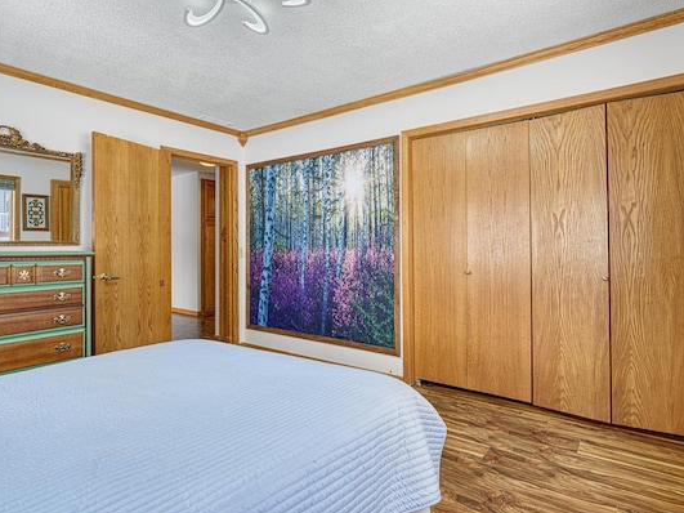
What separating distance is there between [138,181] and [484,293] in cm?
315

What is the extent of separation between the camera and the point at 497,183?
3.09 metres

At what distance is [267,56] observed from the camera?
9.64 feet

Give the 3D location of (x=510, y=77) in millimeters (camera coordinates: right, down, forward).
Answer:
(1263, -1334, 3030)

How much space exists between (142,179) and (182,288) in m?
3.93

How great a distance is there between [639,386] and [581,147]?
1586 mm

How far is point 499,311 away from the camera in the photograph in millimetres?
3077

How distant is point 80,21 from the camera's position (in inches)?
97.7

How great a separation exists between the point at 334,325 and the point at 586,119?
8.85ft

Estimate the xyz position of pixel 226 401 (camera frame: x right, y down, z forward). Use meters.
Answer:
(-0.37, 0.47, 1.29)

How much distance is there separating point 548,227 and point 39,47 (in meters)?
3.75

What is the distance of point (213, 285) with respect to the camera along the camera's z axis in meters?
6.98

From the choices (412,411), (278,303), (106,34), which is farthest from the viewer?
(278,303)

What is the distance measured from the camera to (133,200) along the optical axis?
3604mm

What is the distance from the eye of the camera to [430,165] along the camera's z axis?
11.3ft

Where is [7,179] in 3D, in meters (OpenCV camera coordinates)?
(-2.57, -0.59, 3.12)

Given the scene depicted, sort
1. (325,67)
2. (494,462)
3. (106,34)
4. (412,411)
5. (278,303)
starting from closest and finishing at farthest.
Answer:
1. (412,411)
2. (494,462)
3. (106,34)
4. (325,67)
5. (278,303)

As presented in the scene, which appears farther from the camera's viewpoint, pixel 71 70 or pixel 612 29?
pixel 71 70

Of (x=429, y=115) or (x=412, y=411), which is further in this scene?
(x=429, y=115)

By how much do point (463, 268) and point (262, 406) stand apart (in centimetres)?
240

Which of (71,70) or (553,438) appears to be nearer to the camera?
(553,438)

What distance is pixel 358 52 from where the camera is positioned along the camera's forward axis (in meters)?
2.88

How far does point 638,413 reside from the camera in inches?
99.0
